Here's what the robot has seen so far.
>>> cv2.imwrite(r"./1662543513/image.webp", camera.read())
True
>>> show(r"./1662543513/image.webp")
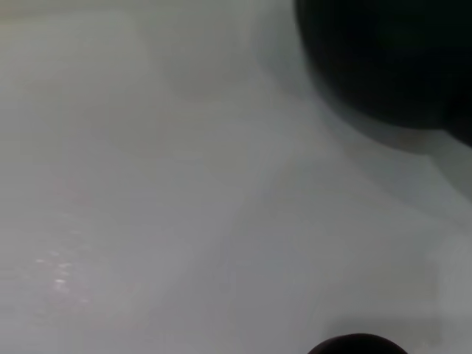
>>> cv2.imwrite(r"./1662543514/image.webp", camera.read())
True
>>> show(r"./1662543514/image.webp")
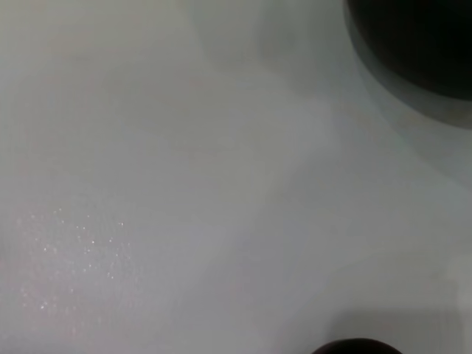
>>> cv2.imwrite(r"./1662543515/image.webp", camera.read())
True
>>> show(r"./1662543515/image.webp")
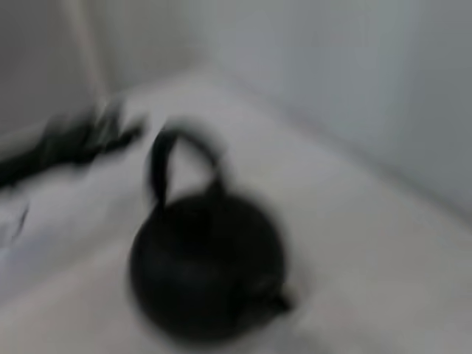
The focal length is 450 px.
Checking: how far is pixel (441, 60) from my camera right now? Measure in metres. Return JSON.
{"result_m": 0.418}
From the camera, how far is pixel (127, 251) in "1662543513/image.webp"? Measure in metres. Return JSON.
{"result_m": 0.200}
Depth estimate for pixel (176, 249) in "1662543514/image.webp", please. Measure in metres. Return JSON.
{"result_m": 0.187}
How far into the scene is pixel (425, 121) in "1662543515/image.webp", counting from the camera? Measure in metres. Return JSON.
{"result_m": 0.458}
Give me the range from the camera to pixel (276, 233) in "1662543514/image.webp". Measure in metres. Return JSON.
{"result_m": 0.193}
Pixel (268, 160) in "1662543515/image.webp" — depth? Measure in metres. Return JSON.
{"result_m": 0.564}
